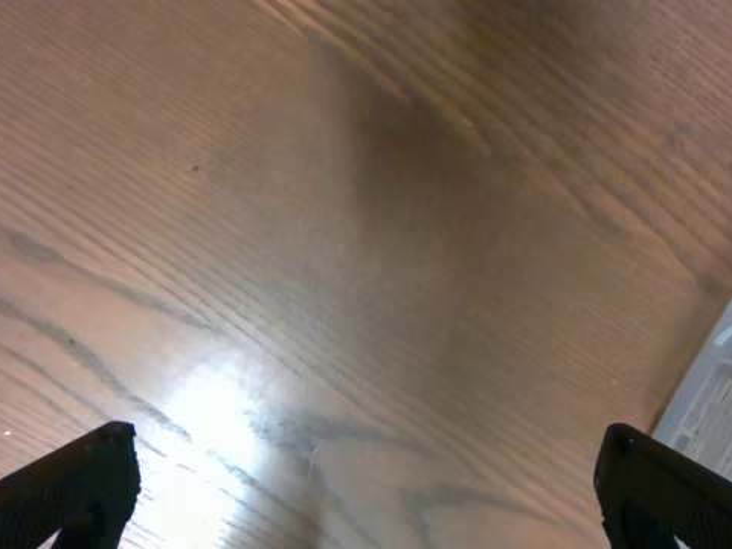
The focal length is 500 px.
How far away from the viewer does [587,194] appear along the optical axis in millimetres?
318

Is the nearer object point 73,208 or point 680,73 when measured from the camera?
point 73,208

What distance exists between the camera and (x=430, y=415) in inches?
12.54

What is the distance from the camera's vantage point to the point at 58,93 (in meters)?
0.291

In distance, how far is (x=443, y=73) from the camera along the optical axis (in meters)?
0.307

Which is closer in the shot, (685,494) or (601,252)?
(685,494)

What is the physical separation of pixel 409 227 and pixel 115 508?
0.804 feet

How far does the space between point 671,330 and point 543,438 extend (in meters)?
0.111

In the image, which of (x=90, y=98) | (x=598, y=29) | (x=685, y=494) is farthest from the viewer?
(x=598, y=29)

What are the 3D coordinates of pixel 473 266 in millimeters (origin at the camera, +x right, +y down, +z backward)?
(68, -5, -315)

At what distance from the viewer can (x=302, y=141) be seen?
11.95 inches

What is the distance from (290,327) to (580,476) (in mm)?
215

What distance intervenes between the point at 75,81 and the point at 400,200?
20.8 centimetres

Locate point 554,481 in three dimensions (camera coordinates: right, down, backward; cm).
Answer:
(12.4, 13.7, -32.7)

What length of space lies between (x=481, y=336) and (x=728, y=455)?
0.456ft

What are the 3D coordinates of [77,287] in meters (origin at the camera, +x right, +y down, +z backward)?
(-0.176, 0.008, -0.298)

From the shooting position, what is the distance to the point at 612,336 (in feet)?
1.065

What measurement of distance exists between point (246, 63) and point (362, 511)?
291 millimetres

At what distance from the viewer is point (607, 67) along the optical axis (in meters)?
0.315

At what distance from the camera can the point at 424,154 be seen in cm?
30.9

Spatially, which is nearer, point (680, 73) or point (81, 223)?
point (81, 223)

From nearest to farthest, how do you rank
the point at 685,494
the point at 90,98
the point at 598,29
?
the point at 685,494, the point at 90,98, the point at 598,29

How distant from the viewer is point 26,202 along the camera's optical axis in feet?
0.961
